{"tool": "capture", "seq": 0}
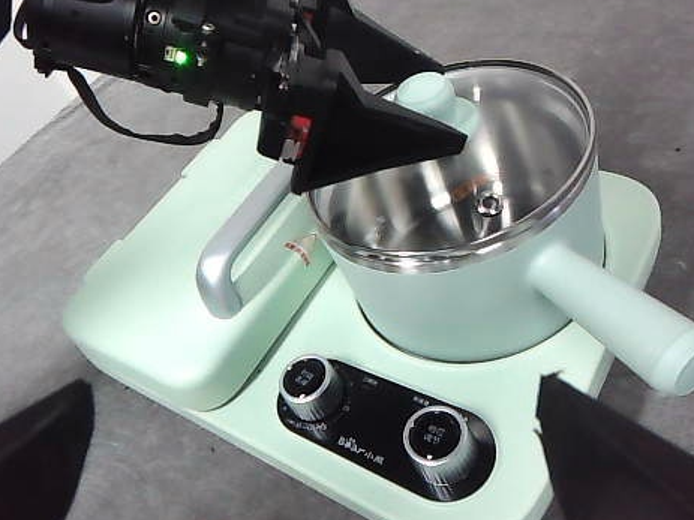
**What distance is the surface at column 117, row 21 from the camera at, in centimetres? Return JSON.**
{"value_cm": 28.8}

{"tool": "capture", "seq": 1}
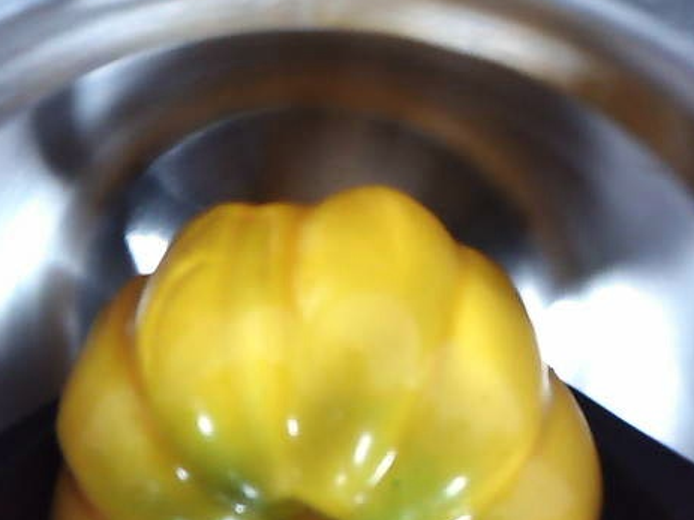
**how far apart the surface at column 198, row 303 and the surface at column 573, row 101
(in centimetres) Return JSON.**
{"value_cm": 7.6}

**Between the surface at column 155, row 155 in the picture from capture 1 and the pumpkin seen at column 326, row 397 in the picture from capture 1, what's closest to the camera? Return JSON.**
{"value": "pumpkin seen at column 326, row 397 in the picture from capture 1"}

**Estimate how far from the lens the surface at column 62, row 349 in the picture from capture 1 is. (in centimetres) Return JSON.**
{"value_cm": 14.8}

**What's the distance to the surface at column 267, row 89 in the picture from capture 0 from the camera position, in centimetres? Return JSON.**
{"value_cm": 30.4}

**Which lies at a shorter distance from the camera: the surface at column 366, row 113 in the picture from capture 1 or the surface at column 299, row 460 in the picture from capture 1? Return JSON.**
{"value": "surface at column 299, row 460 in the picture from capture 1"}

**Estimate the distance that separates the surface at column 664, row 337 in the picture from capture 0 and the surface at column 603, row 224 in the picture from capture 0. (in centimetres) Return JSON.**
{"value_cm": 14.6}

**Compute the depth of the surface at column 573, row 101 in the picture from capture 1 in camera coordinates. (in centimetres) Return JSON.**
{"value_cm": 12.0}

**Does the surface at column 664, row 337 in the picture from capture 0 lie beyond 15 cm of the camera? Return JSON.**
{"value": true}

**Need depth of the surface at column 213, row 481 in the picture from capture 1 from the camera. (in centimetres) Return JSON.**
{"value_cm": 8.0}

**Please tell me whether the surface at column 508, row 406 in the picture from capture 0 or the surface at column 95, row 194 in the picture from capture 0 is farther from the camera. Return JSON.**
{"value": "surface at column 95, row 194 in the picture from capture 0"}

